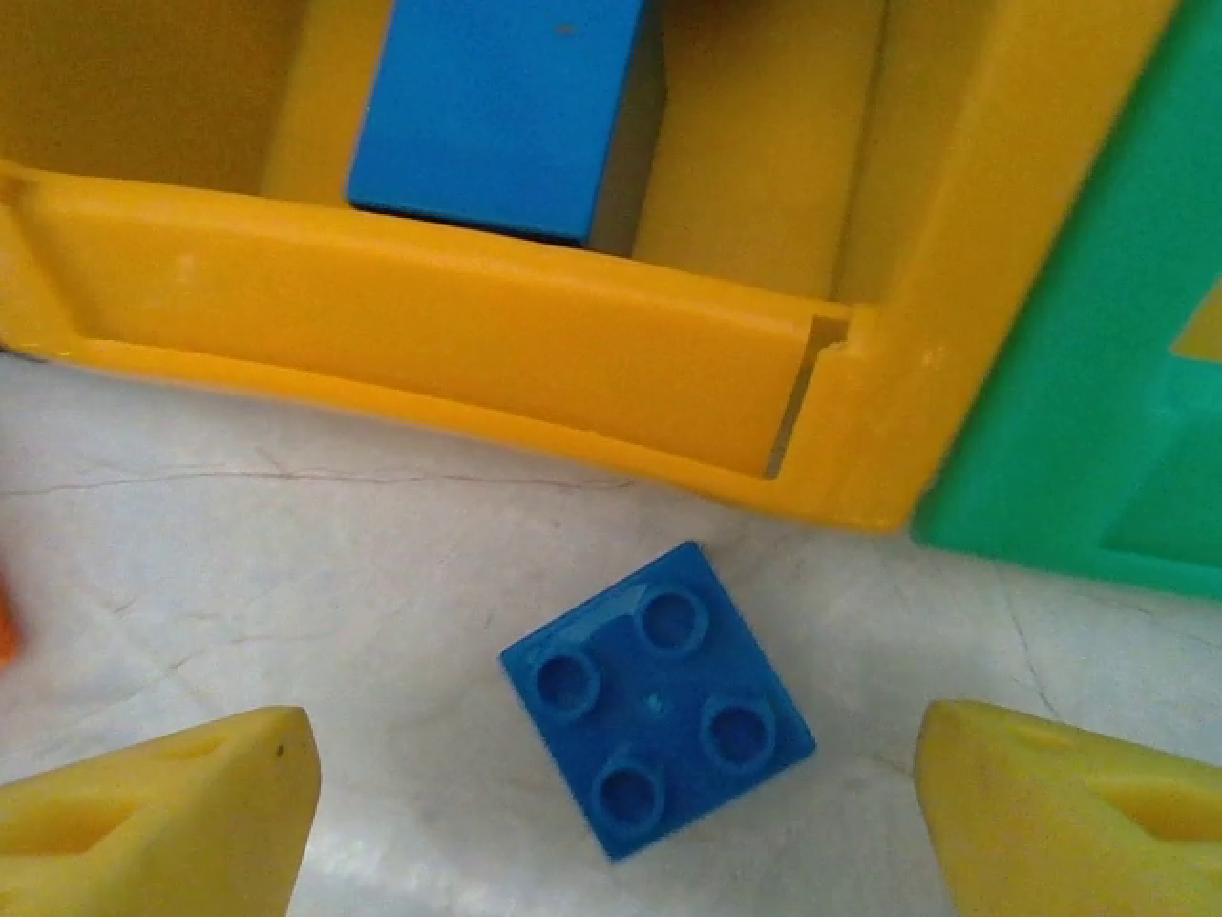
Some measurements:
Q1. Does the dark blue lego at (663,715) surpass 2 in in width?
A1. No.

